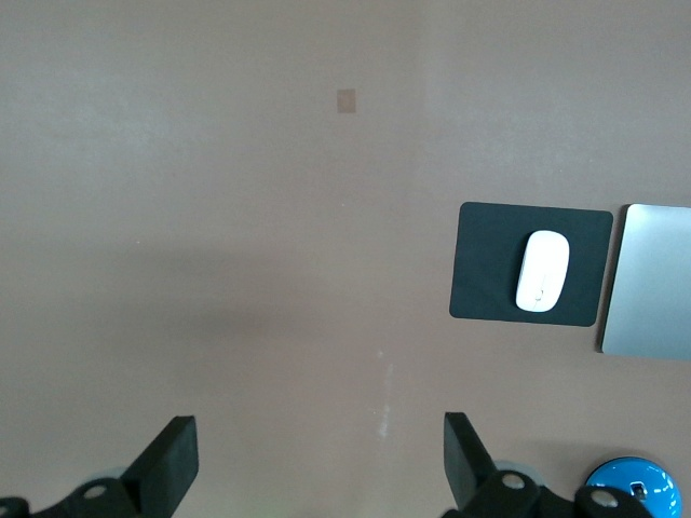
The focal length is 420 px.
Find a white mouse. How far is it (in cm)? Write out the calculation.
Pixel: (545, 259)
Endpoints: (535, 311), (552, 231)
Span in the image = sqrt((552 - 535)^2 + (311 - 231)^2) = 82 px
Real span: about 11.1 cm
Distance from the camera = focal length * real span / span in the image = 420 * 11.1 / 82 = 56.9 cm
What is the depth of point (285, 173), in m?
0.565
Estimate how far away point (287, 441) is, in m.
0.632
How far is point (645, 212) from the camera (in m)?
0.559
